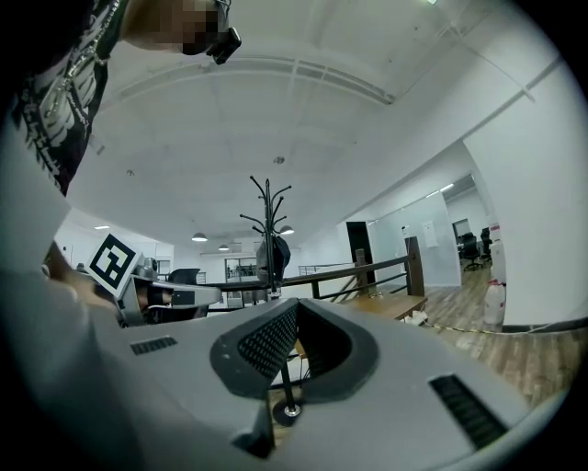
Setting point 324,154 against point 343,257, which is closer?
point 324,154

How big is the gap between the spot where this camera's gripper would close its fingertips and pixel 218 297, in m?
0.151

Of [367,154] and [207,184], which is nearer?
[367,154]

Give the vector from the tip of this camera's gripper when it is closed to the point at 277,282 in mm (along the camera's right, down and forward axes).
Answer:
(-112, 248, 677)

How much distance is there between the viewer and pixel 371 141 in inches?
85.59

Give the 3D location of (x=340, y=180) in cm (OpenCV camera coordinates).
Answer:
(107.0, -129.2, 333.9)

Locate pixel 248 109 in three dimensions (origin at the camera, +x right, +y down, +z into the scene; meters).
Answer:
(-0.856, -2.095, 1.867)

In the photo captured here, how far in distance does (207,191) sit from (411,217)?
19.875 ft

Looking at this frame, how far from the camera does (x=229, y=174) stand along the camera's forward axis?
10.884 ft

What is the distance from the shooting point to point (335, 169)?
3486 millimetres

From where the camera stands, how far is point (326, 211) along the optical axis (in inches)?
165.21

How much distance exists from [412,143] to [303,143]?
2121 mm

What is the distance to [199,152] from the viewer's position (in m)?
2.456

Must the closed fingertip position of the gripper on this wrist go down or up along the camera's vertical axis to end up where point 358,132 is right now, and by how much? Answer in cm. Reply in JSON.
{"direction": "up", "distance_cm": 213.8}

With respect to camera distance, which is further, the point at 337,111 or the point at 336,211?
the point at 336,211

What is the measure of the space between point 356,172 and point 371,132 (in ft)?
2.906

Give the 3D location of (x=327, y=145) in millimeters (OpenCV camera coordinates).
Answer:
(669, -1962, 2856)

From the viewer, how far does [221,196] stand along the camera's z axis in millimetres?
4092

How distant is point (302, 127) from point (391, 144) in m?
1.677

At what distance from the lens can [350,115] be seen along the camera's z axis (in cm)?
205.7

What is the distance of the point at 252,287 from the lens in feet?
3.692

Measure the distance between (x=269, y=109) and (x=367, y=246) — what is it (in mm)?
4731

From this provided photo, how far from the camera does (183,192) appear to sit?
349.3 centimetres

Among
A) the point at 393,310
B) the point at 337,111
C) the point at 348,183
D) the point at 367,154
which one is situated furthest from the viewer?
the point at 348,183

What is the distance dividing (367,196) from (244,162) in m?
2.872

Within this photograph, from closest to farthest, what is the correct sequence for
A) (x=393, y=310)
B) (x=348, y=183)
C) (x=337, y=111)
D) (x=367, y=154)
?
(x=393, y=310) < (x=337, y=111) < (x=367, y=154) < (x=348, y=183)

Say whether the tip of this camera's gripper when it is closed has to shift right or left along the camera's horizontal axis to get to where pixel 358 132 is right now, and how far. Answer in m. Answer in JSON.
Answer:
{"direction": "right", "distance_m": 1.284}
